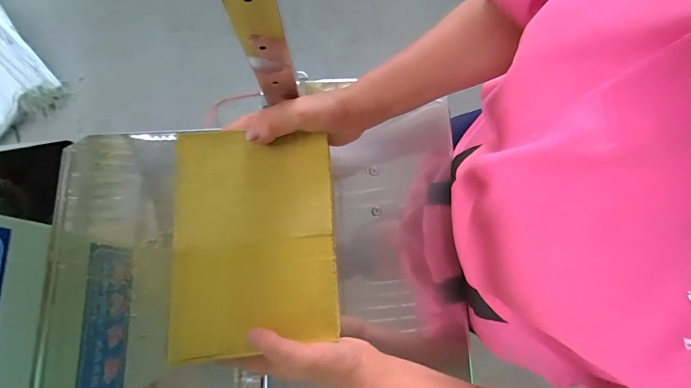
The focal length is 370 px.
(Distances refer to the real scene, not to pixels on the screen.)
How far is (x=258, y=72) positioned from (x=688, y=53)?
1.225 feet

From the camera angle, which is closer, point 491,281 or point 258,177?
point 491,281

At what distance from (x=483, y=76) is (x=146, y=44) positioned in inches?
51.07

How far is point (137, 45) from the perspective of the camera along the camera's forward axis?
1.288 metres

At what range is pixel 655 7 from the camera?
0.167m

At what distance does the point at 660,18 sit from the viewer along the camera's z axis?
0.163 meters

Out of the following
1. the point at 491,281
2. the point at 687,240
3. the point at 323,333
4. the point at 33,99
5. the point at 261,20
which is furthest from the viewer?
the point at 33,99

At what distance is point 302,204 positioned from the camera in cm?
38.5

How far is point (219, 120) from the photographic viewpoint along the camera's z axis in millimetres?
1333

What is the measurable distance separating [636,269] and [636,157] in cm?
5.2

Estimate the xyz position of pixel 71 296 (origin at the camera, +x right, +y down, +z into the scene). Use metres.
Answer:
(-0.345, 0.130, 0.469)

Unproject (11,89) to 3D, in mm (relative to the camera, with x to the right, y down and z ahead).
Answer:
(-1108, -349, 1227)

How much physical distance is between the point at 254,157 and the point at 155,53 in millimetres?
1191

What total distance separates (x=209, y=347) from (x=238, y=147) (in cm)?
19.8

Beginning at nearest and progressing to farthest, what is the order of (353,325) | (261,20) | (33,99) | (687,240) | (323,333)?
1. (687,240)
2. (323,333)
3. (261,20)
4. (353,325)
5. (33,99)

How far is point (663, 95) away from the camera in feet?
0.506

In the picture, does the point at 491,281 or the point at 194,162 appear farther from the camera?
the point at 194,162

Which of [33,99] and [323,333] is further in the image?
[33,99]

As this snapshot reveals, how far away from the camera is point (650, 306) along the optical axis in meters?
0.170

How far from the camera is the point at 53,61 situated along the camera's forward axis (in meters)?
1.284

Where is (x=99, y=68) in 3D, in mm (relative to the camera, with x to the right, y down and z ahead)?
(-855, -436, 1286)

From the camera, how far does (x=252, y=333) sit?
0.344 metres

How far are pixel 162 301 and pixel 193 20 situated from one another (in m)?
1.013
